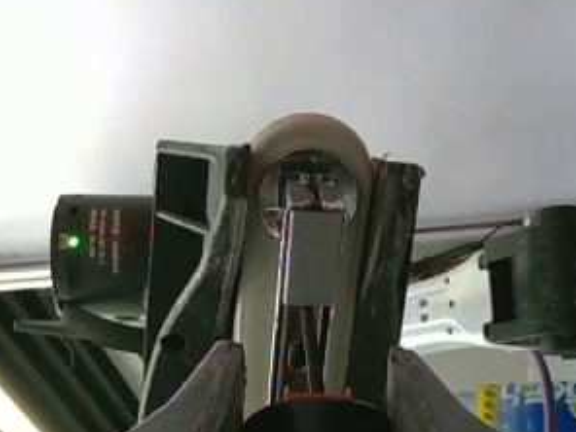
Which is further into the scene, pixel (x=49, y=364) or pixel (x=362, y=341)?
pixel (x=49, y=364)
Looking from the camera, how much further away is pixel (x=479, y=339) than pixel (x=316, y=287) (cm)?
31.6 cm
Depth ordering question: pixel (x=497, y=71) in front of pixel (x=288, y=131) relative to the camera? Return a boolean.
false
